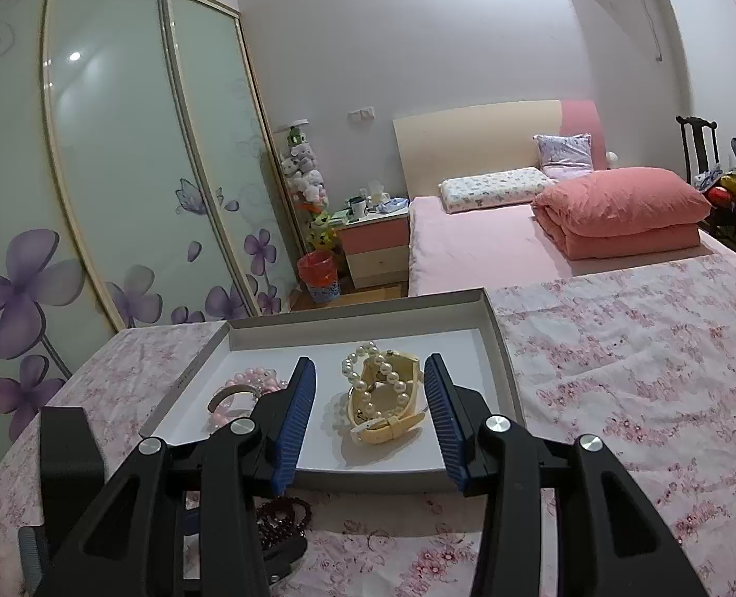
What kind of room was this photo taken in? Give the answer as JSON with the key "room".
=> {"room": "bedroom"}
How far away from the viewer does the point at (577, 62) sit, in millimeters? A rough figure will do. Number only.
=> 1413
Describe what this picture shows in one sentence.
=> Dark gripper fingers reach toward a shallow white tray holding a cream-yellow watch and beaded bracelets on a floral cloth, with a pink bed and a sliding-door wardrobe behind.
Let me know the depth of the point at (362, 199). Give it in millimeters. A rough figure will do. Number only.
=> 2052
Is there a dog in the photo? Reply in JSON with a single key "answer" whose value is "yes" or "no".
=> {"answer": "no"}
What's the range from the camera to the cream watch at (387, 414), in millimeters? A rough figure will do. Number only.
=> 232
